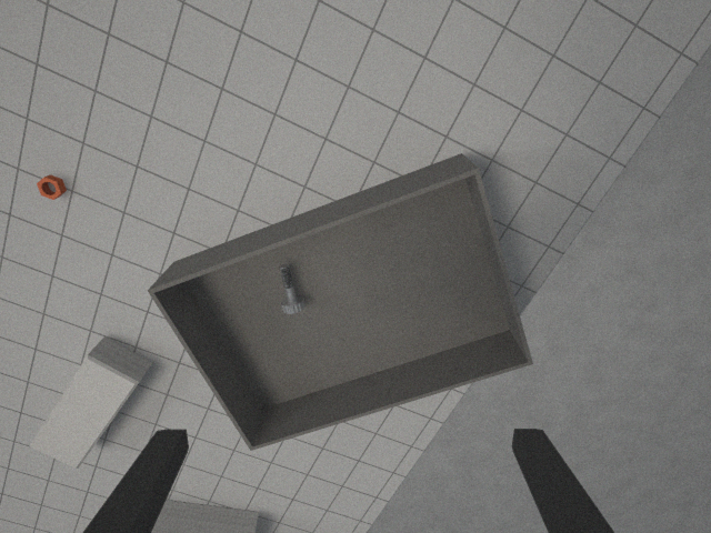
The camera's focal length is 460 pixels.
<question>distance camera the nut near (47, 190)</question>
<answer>Approximately 22.1cm</answer>
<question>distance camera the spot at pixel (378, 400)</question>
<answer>Approximately 24.1cm</answer>
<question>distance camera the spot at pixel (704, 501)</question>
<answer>Approximately 156.9cm</answer>
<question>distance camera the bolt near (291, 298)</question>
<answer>Approximately 23.4cm</answer>
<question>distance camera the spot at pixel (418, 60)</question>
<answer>Approximately 20.0cm</answer>
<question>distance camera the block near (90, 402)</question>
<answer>Approximately 25.1cm</answer>
